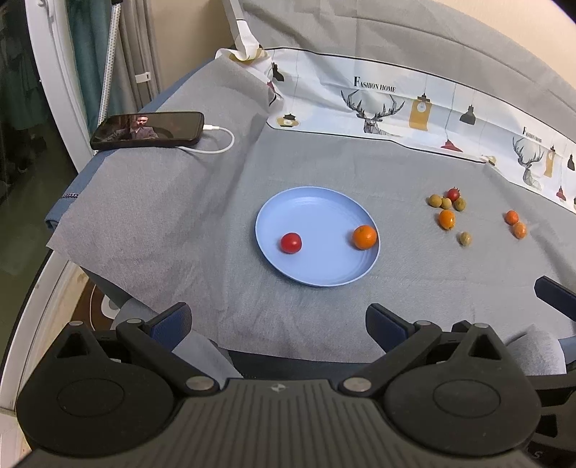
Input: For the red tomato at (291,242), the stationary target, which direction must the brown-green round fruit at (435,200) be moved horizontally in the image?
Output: Left.
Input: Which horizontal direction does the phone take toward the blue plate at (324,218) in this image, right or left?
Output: Right.
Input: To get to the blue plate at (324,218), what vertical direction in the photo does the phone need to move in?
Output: Down.
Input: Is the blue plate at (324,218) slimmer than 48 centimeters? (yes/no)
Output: Yes.
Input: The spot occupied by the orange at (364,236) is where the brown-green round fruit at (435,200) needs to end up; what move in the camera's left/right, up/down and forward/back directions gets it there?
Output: Left by 19.0 centimeters, down by 7.6 centimeters, back by 8.9 centimeters.
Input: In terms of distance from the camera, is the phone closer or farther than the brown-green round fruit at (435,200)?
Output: Closer.
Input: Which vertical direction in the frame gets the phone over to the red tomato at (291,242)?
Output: Down.
